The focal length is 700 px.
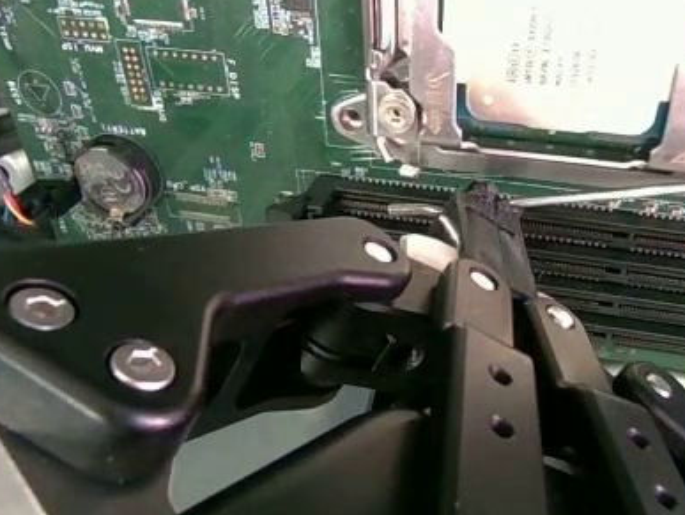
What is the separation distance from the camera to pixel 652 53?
12.7cm

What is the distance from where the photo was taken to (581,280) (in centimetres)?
16.7

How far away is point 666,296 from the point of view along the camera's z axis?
0.16 meters

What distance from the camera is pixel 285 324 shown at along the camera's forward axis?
0.11 m

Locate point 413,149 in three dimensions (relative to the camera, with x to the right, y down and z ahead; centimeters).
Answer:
(1.6, -2.5, 16.0)

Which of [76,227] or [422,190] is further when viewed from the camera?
[76,227]

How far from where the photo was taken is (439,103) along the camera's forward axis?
147 mm

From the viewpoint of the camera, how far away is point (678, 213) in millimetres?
151

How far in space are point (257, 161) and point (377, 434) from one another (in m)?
0.11

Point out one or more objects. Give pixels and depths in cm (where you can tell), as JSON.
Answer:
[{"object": "cpu cover", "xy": [404, 50], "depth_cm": 14.5}, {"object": "thin wire locking lever", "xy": [641, 188]}]

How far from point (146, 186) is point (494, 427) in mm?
134

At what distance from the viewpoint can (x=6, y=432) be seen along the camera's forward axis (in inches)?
2.90

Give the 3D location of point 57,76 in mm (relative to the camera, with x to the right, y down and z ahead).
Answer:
(-71, -45, 186)

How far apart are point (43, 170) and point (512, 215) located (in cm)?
13.5

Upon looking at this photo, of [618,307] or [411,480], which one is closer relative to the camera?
[411,480]

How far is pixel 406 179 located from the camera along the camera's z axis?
0.17 metres

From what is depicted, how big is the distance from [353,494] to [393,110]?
0.10m

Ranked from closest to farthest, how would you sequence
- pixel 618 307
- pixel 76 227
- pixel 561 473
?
pixel 561 473, pixel 618 307, pixel 76 227
